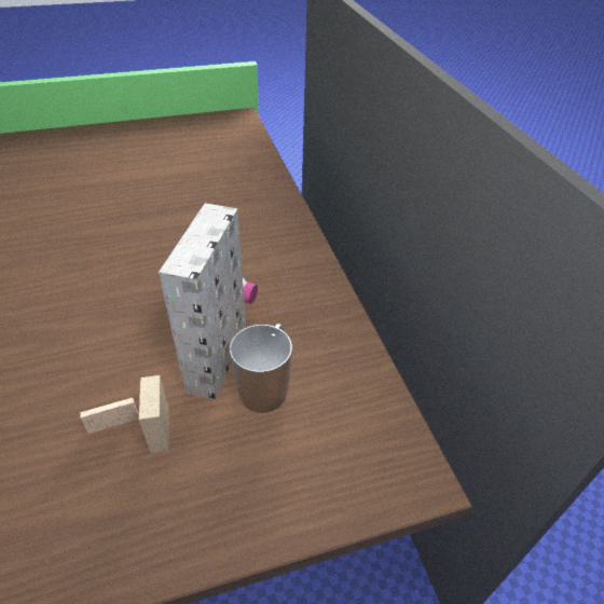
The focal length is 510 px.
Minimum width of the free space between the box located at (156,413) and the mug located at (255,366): 8.4 cm
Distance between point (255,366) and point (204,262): 19.8 cm
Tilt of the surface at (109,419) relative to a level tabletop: 90 deg
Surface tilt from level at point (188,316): 90 deg
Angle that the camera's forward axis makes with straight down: 46 deg
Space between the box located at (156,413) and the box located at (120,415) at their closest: 1.5 cm
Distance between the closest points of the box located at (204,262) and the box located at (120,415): 6.3 cm
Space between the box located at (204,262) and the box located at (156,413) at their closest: 3.0 cm
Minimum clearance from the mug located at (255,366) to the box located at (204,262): 1.9 cm
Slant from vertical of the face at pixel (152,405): 89 deg
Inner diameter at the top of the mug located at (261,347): 7.1 cm
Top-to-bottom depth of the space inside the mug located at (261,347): 8.4 cm
